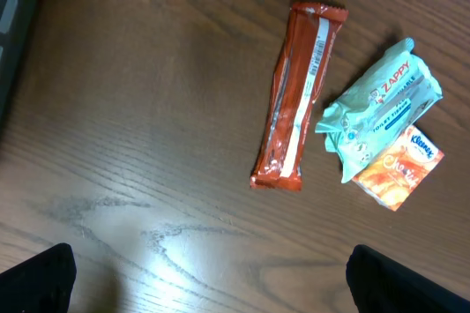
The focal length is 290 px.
Based on the photo, the length of the orange box at (389,180) is estimated at 7.3 centimeters.
A gripper closing on the teal pack at (391,96) needs an opening of about 6.0 centimeters.
Looking through the camera, the teal pack at (391,96) is about 25.3 centimeters away.
